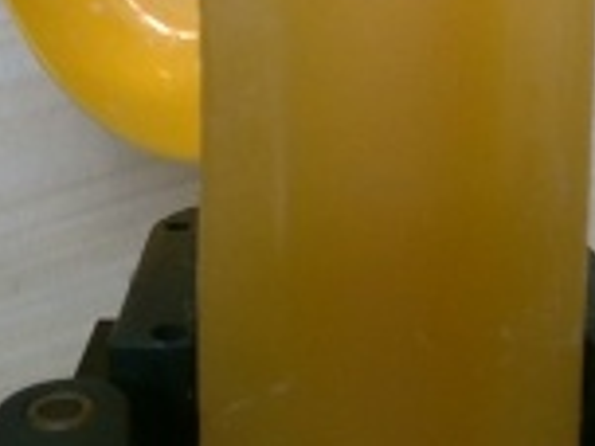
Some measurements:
- camera to point (x=471, y=205) distance pls
A rough figure will do.
- The camera is 6 centimeters from point (x=471, y=205).
- Measure point (x=471, y=205) to point (x=127, y=41), straight line. A rough figure will do.
- They're about 13 centimeters apart.
- Of point (x=311, y=373) and point (x=142, y=115), which one is farther from the camera?
- That would be point (x=142, y=115).
- What's the depth to point (x=272, y=197)? A rough figure will do.
- Looks like 7 centimeters.
